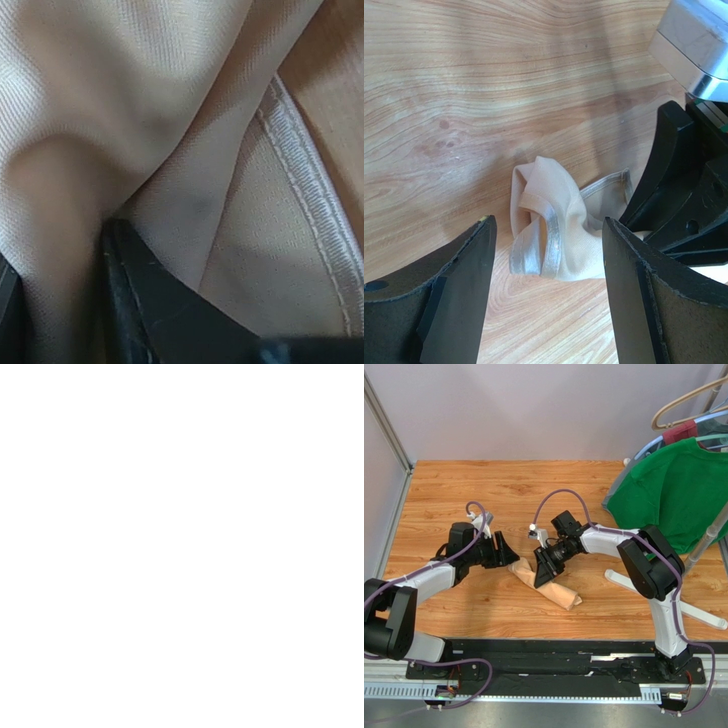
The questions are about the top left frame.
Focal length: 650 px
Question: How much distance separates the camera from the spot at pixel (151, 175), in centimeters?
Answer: 12.9 centimeters

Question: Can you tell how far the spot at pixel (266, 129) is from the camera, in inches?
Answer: 5.1 inches

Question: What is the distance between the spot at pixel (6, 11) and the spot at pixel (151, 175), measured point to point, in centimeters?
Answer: 4.7 centimeters

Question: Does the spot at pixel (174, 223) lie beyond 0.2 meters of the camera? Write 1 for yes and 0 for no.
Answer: 0

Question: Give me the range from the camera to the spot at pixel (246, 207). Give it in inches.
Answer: 5.4 inches

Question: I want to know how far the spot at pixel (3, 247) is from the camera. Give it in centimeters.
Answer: 10.9 centimeters

